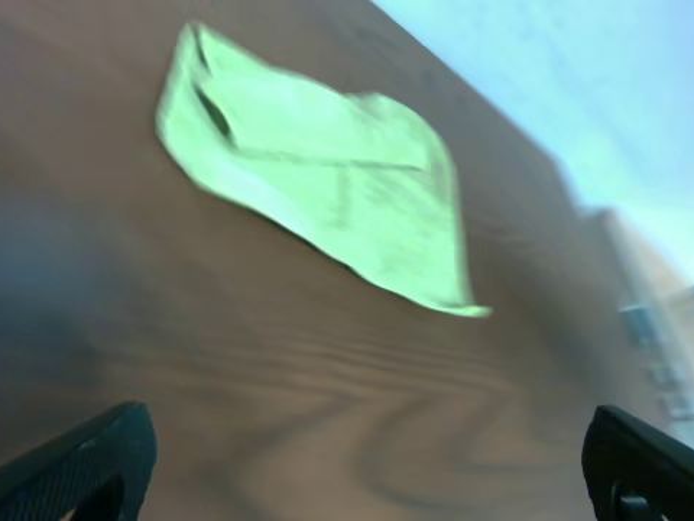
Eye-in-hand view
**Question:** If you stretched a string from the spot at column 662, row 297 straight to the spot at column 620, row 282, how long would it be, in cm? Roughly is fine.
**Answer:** 42 cm

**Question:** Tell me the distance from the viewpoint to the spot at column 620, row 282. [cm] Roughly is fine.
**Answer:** 99 cm

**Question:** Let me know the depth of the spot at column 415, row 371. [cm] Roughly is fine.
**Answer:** 35 cm

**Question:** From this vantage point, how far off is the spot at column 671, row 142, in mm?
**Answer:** 1070 mm

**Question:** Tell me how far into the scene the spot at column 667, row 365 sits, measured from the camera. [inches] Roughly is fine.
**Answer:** 38 in

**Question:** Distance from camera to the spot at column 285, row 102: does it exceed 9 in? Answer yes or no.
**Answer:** Yes

